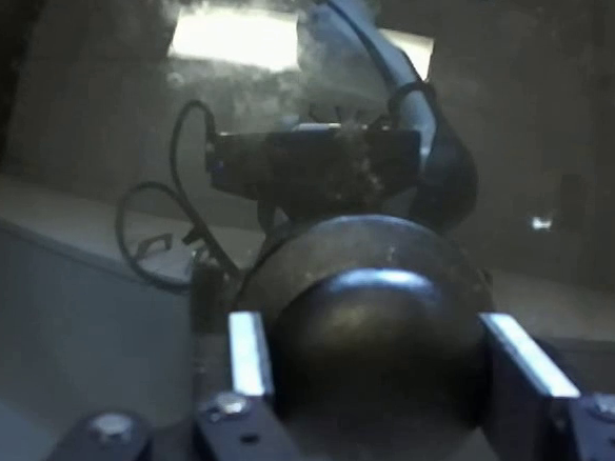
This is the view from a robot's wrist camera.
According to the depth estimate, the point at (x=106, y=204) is 7.6 inches from the camera.
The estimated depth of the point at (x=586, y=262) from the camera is 8.0 inches.
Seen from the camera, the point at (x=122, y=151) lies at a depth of 7.5 inches.
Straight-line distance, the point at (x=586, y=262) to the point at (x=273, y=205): 3.2 inches.
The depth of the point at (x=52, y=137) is 7.5 inches.
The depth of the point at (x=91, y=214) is 7.6 inches.
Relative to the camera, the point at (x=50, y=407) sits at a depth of 7.9 inches.
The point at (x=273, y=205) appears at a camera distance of 7.5 inches.
